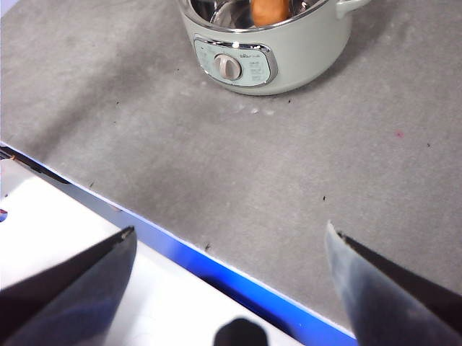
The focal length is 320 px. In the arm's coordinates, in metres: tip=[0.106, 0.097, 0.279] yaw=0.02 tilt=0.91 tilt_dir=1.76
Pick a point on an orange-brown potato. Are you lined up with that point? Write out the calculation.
Orange-brown potato: pixel (270, 11)
Where the gripper would land if lowered vertically: (283, 313)
Error right in the picture: about 0.011 m (as if seen from straight overhead; perspective puts the point's pixel left of the landing spot)
Error up in the picture: about 0.389 m
Picture right, in the arm's axes = (cos(yaw), sin(yaw)) = (cos(0.02), sin(0.02)) = (1.000, 0.020)
Picture up, in the arm's axes = (-sin(yaw), cos(yaw)) = (-0.020, 1.000)
Move = error right * picture right + error up * picture up = 0.011 * (1.000, 0.020) + 0.389 * (-0.020, 1.000) = (0.003, 0.389) m
Goal = tip + move = (0.106, 0.097) + (0.003, 0.389) = (0.109, 0.486) m
Distance to move = sqrt(0.003^2 + 0.389^2) = 0.389 m
Lined up (within 0.02 m)? 0.389 >= 0.02, so no
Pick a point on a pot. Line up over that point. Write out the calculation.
Pot: pixel (289, 58)
Where the gripper would land if lowered vertically: (283, 313)
Error right in the picture: about 0.031 m
Error up in the picture: about 0.292 m
Picture right, in the arm's axes = (cos(yaw), sin(yaw)) = (cos(0.02), sin(0.02)) = (1.000, 0.020)
Picture up, in the arm's axes = (-sin(yaw), cos(yaw)) = (-0.020, 1.000)
Move = error right * picture right + error up * picture up = 0.031 * (1.000, 0.020) + 0.292 * (-0.020, 1.000) = (0.025, 0.293) m
Goal = tip + move = (0.106, 0.097) + (0.025, 0.293) = (0.131, 0.390) m
Distance to move = sqrt(0.025^2 + 0.293^2) = 0.294 m
Already lined up (within 0.02 m)? 0.294 >= 0.02, so no
